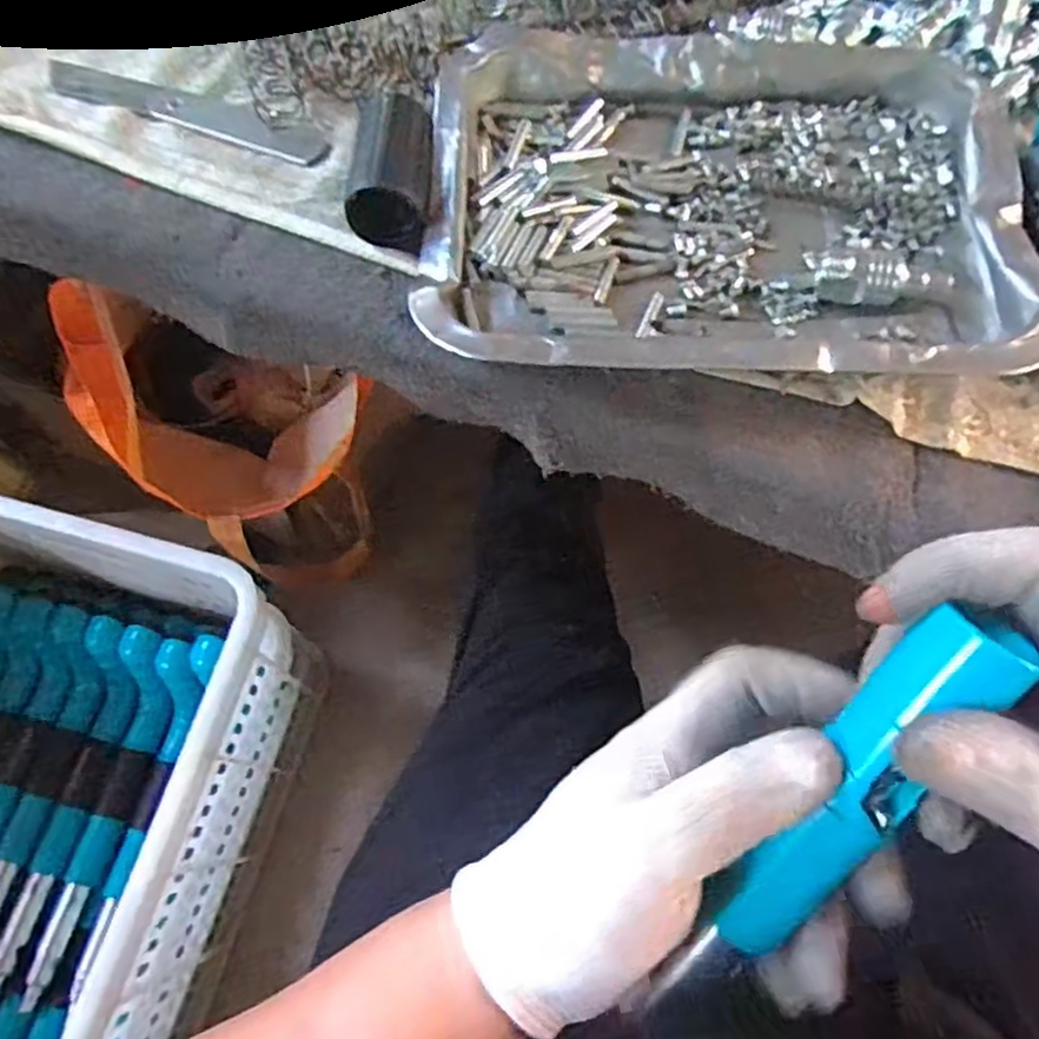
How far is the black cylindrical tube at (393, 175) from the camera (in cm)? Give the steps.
Opposite edges: (399, 93), (381, 248)
Real size ≈ 6.9 cm
Size in pixels = √((399 - 381)² + (248 - 93)²) = 156 px
Focal length ≈ 760 px
Distance from the camera = focal length × real size / size in pixels = 760 × 6.9 / 156 = 33.6 cm
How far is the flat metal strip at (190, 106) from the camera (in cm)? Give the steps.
Opposite edges: (49, 69), (329, 151)
Real size ≈ 14.2 cm
Size in pixels = √((329 - 49)² + (151 - 69)²) = 292 px
Distance from the camera = focal length × real size / size in pixels = 760 × 14.2 / 292 = 37.0 cm
